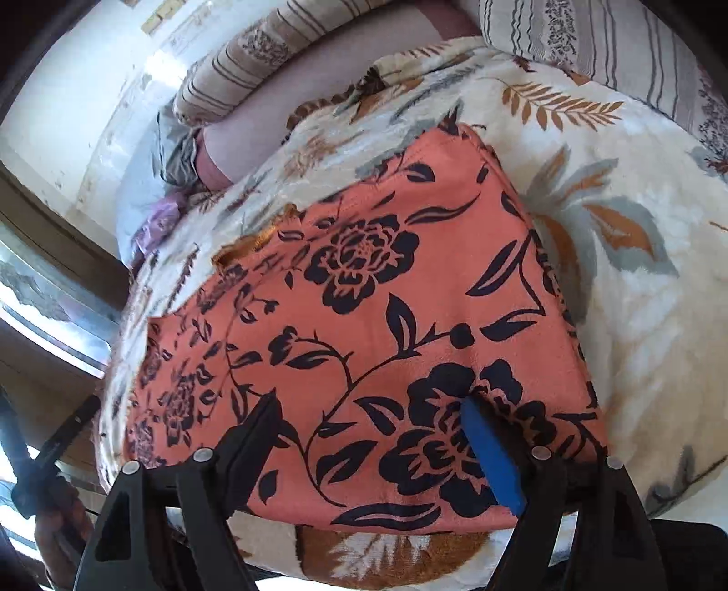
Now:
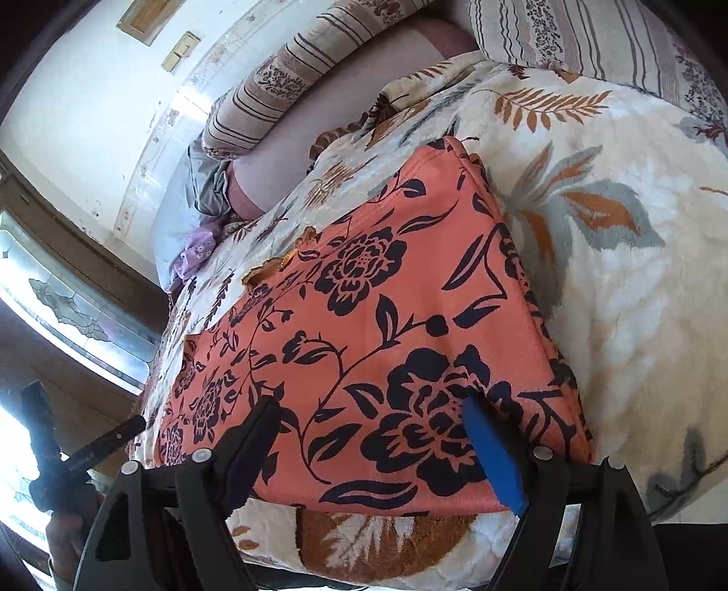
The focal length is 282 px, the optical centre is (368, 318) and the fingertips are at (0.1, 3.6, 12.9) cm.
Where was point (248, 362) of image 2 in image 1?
[225, 358]
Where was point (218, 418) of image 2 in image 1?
[193, 420]
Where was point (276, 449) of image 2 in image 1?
[274, 467]
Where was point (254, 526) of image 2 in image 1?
[246, 537]
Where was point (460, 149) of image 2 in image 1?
[476, 139]
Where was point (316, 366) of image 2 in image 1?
[315, 372]
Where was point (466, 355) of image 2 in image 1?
[494, 369]
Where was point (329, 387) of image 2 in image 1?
[335, 398]
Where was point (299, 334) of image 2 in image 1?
[288, 331]
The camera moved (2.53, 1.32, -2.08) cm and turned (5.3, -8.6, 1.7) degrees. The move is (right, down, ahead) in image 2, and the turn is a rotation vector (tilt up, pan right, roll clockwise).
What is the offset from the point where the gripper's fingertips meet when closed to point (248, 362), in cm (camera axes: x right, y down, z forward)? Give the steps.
Same point in image 1: (225, 358)
Lens distortion: too large to triangulate
Estimated depth ≈ 22.0 cm
Right of the camera ≈ -10.1 cm
Down from the camera ≈ 3.7 cm
Offset = (right, down, depth) − fingertips = (-10.1, 3.7, 22.0) − (0.1, 3.6, 12.9) = (-10.2, 0.1, 9.1) cm
Between the fingers? no
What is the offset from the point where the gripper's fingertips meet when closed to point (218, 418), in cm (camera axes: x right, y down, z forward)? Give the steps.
Same point in image 1: (193, 420)
Lens distortion: too large to triangulate
Estimated depth ≈ 21.4 cm
Right of the camera ≈ -13.4 cm
Down from the camera ≈ 8.9 cm
Offset = (right, down, depth) − fingertips = (-13.4, 8.9, 21.4) − (0.1, 3.6, 12.9) = (-13.5, 5.3, 8.5) cm
Between the fingers? no
